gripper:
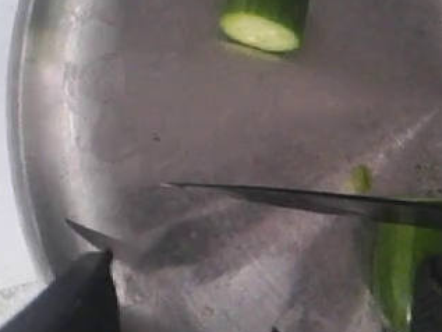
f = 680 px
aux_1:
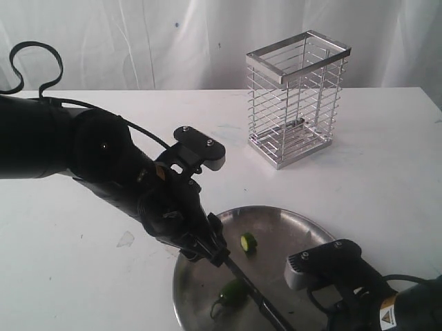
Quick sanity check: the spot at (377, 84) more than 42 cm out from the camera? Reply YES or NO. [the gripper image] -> NO
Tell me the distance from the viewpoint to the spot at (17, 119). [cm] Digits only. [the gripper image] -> 19.4
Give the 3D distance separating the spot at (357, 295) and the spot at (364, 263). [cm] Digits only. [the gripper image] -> 0.9
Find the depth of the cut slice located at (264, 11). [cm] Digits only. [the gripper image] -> 16.5
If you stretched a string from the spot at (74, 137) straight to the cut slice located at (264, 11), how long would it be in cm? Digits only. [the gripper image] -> 6.4
